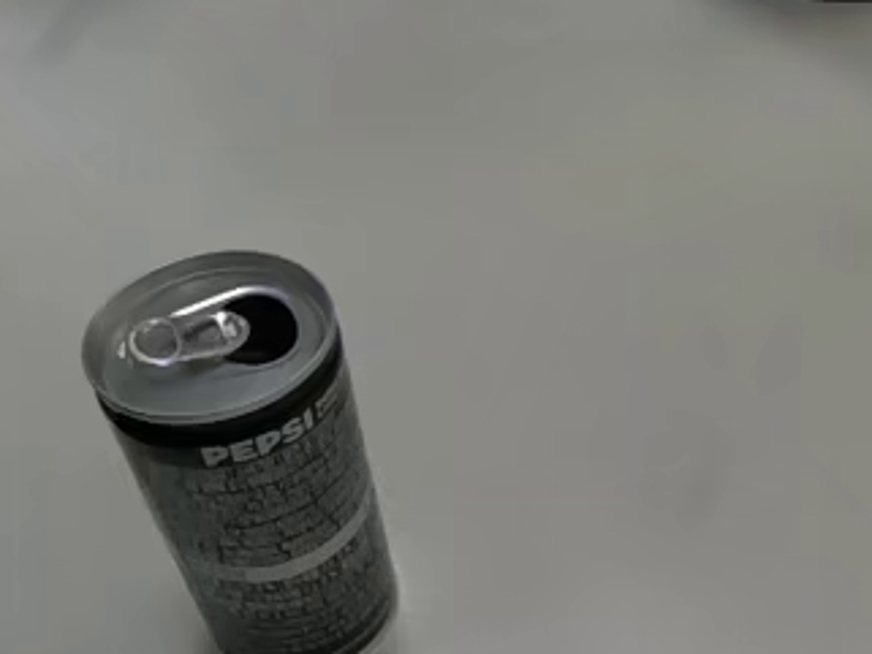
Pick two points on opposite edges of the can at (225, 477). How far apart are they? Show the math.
Real size ≈ 4.9 cm
Edges: (149, 510), (356, 421)
Size in the image = √((356 − 149)² + (510 − 421)²) = 225 px
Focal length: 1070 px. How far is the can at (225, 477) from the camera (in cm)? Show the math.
Depth = focal length × real size ÷ size in the image = 1070 × 4.9 ÷ 225 = 23.3 cm
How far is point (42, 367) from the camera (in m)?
0.354
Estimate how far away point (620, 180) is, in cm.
43.5
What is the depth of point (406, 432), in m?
0.342
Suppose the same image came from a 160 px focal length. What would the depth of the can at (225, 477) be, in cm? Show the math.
Depth = focal length × real size ÷ size in the image = 160 × 4.9 ÷ 225 = 3.5 cm
